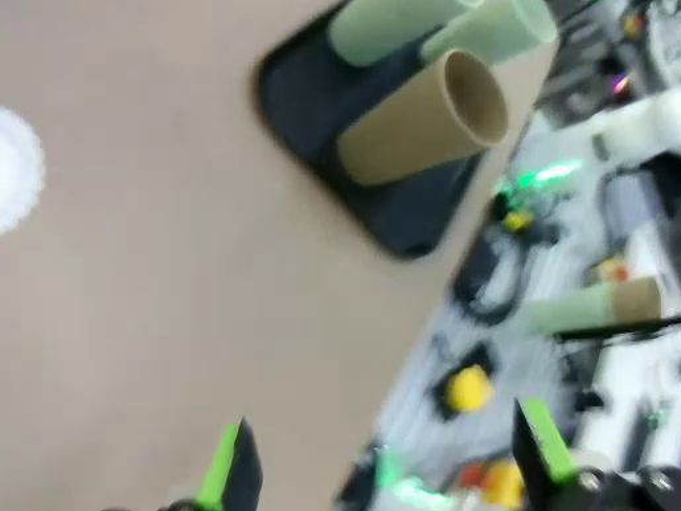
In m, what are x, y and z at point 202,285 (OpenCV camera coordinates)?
(-0.110, 0.024, 0.375)

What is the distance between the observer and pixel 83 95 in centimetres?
33.6

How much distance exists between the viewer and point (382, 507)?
524mm

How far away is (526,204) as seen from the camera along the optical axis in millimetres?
831

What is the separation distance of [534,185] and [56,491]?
3.029 feet

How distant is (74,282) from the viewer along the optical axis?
1.040ft

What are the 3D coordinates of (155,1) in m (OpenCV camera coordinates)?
(-0.174, -0.232, 0.381)

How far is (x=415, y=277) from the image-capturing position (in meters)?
0.51

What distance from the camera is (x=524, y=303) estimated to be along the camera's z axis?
846 mm

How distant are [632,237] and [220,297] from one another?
1.11m

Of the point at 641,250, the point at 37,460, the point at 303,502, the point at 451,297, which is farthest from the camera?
the point at 641,250

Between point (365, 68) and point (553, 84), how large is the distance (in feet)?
7.28

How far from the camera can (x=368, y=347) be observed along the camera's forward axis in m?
0.45

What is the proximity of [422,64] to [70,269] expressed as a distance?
0.47 metres

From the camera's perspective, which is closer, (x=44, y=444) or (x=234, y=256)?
(x=44, y=444)

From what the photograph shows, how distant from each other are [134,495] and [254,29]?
0.43 m

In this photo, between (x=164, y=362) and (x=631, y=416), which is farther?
(x=631, y=416)

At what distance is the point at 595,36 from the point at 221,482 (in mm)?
2712

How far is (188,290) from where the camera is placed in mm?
368

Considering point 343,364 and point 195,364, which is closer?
point 195,364

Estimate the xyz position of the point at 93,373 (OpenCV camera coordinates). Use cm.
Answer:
(-18.1, 8.7, 31.4)

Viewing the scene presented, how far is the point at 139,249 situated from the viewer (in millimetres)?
350

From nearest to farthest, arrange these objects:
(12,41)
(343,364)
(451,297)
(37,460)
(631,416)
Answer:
1. (37,460)
2. (12,41)
3. (343,364)
4. (451,297)
5. (631,416)
